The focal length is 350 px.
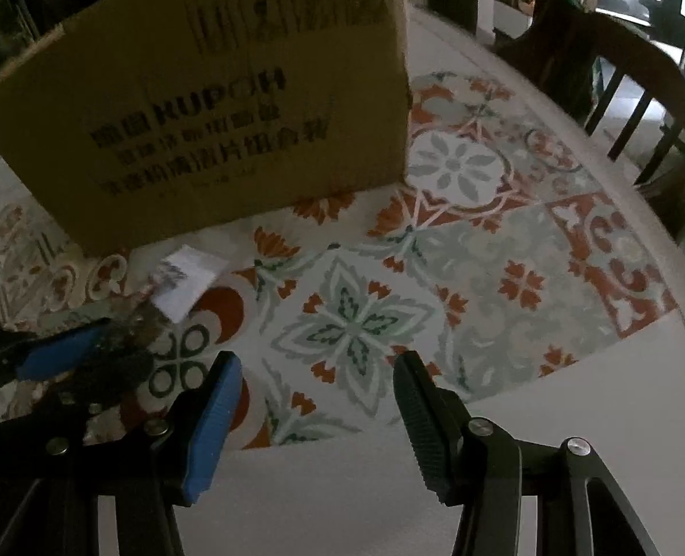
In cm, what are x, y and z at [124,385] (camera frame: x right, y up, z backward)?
(-8.8, -4.5, -12.1)

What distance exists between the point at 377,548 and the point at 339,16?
0.718 ft

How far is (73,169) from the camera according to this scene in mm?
146

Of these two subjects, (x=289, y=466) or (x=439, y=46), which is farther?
(x=439, y=46)

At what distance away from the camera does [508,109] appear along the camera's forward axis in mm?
256

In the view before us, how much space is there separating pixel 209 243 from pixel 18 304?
191 millimetres

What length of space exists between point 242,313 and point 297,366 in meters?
0.043

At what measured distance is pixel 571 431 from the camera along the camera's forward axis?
126 millimetres

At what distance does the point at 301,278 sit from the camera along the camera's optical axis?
187 millimetres

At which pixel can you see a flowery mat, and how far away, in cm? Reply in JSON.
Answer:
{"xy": [483, 258], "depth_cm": 18.1}

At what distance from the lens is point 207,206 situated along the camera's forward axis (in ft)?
0.650

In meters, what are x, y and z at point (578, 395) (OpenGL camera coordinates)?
(0.112, -0.056, -0.134)

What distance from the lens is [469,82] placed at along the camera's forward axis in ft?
0.935

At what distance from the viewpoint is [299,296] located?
181 millimetres

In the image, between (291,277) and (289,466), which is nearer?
(289,466)

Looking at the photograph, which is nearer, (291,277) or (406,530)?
(406,530)

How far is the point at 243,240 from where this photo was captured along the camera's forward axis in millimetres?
205

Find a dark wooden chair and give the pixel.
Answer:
(645, 97)

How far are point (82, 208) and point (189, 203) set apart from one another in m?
0.071
